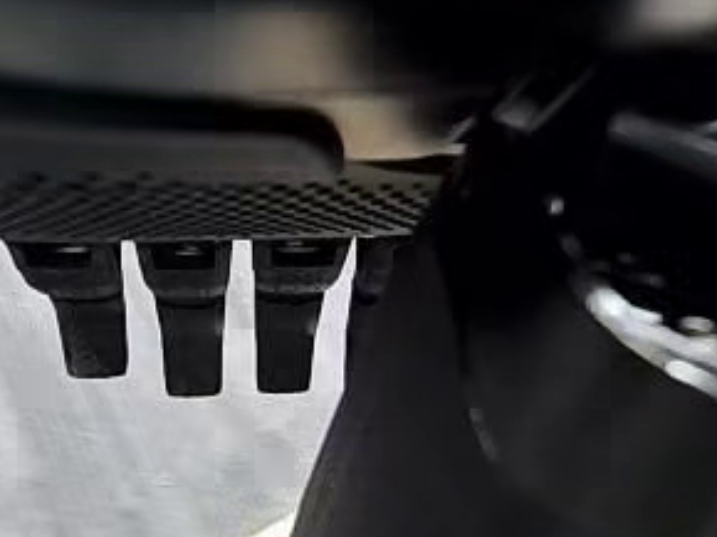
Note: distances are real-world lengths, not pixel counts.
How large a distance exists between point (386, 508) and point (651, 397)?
0.091 ft

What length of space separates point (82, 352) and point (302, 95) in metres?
0.12

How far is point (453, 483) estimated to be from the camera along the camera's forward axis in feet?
0.21

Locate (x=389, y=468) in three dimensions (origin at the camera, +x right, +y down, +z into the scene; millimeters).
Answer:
(3, 19, 70)

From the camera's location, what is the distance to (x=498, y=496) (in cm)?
6.2

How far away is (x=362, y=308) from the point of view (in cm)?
12.0

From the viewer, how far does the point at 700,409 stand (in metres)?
0.05

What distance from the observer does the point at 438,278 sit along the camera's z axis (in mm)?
67

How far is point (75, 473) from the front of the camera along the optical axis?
2.167 ft

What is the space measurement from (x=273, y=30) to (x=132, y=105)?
13 millimetres

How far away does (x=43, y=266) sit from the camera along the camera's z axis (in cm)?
12.1

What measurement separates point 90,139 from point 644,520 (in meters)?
0.05

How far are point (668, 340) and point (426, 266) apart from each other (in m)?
0.02

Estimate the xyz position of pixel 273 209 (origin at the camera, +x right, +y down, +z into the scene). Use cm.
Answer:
(-1.0, -0.7, 8.6)

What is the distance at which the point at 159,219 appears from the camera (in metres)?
0.09

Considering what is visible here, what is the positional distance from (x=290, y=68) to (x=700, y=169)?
30mm

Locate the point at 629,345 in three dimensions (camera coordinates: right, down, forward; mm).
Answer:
(18, 5, 54)

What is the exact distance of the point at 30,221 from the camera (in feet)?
0.30
